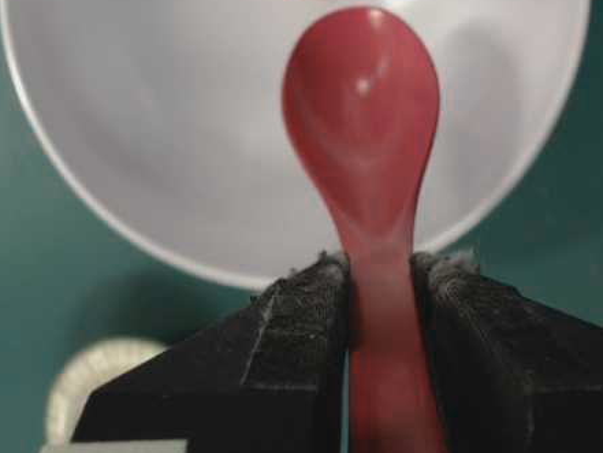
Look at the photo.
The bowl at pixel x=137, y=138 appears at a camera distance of 258 millimetres.
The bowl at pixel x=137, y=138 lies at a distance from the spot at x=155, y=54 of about 31 millimetres.
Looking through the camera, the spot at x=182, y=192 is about 252 millimetres away.
